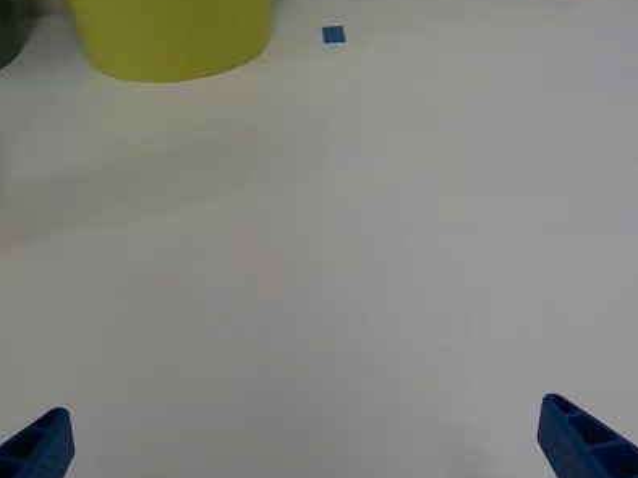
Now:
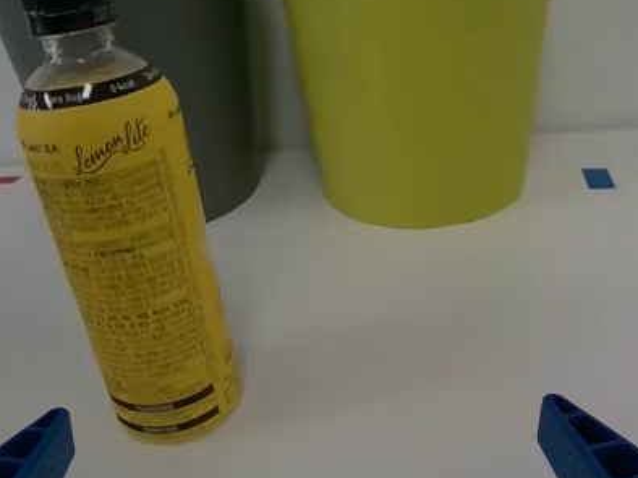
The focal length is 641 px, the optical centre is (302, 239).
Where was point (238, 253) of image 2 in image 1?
out of view
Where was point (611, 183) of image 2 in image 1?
[343, 39]
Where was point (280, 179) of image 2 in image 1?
[45, 43]
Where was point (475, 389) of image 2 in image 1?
[195, 204]
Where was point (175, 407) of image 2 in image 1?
out of view
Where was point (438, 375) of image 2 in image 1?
[166, 196]
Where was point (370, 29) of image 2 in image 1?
out of view
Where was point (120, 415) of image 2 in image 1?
out of view
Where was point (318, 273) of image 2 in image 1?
[71, 124]
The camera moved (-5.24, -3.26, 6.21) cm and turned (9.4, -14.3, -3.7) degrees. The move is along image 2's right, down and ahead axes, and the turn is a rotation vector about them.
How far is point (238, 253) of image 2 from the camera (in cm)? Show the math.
Same point in image 1: out of view, so can't triangulate
Estimated depth ≈ 45.2 cm
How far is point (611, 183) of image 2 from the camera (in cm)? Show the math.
Same point in image 1: (343, 39)
Lens distortion: small
Without the rotation = (343, 39) rotated by (-9.4, 14.3, 3.7) degrees = (515, 151)
Parallax in x = 515 - 611 = -96 px
Pixels from centre = 515 - 302 = 213 px
Depth = (focal length * move right - pixels from centre * move ahead) / parallax = (641 * (-5.24) - 213 * 6.21) / (-96) = (-3358.84 - 1322.73) / (-96) = -4681.57 / (-96) = 48.8 cm
